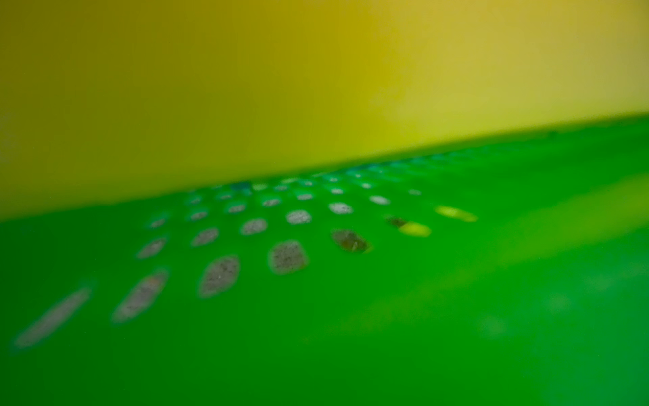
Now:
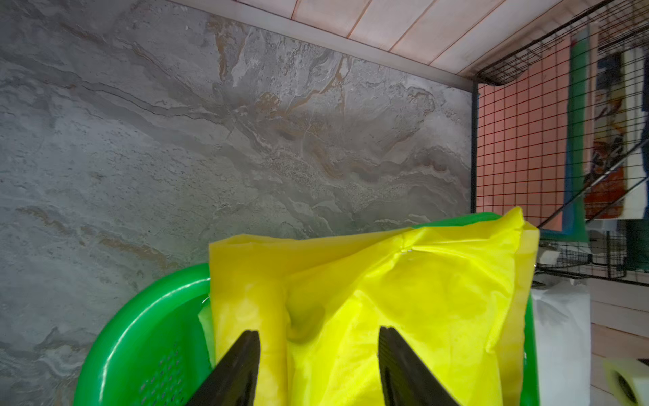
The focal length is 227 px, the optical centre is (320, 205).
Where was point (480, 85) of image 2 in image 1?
out of view
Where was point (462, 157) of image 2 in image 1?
out of view
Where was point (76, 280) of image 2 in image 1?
out of view
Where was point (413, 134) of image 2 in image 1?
out of view
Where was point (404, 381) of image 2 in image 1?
on the gripper
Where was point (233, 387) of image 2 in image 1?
on the gripper
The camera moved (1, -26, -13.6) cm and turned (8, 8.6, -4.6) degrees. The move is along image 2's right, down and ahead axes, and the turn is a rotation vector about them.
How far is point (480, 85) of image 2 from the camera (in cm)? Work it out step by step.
Match in image 1: out of view, so can't triangulate
Estimated depth ≈ 36.0 cm
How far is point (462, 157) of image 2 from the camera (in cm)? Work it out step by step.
Match in image 1: out of view, so can't triangulate
Estimated depth ≈ 34.9 cm
